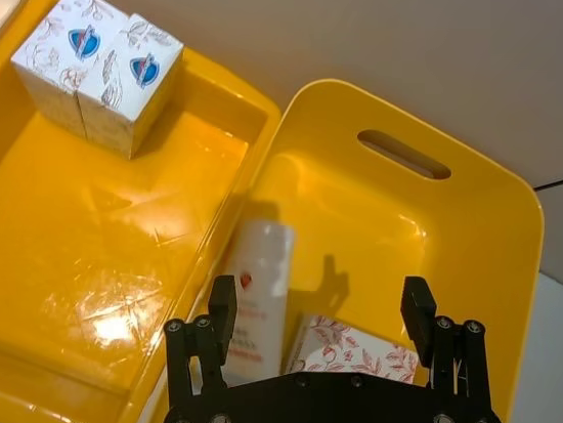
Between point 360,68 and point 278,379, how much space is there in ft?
0.66

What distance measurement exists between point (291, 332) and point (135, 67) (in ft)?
0.76

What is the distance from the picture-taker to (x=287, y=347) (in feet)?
1.09

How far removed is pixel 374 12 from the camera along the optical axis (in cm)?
20.9

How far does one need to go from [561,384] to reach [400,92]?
1.191 feet

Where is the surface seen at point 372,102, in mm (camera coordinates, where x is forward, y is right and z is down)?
(265, 60, -72)

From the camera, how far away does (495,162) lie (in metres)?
0.28

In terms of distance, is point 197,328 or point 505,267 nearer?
point 197,328

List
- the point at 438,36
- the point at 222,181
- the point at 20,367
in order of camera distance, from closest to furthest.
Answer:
the point at 438,36 < the point at 20,367 < the point at 222,181

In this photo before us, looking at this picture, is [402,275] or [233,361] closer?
[233,361]

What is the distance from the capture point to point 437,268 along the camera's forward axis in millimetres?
368

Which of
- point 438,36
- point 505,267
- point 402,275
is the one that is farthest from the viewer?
point 402,275

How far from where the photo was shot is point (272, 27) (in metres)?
0.25

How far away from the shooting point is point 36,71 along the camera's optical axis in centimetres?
22.3

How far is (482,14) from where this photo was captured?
7.19 inches

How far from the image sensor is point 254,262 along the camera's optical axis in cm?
30.0

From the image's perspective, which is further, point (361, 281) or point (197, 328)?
point (361, 281)

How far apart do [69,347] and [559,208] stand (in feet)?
1.24

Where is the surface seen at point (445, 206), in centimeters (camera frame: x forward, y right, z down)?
(35.3, 14.7, -0.5)

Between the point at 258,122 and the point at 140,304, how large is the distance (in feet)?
0.55

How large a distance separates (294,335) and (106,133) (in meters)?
0.21

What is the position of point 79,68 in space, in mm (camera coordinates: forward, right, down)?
(230, -115, -82)

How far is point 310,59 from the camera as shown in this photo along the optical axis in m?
0.27
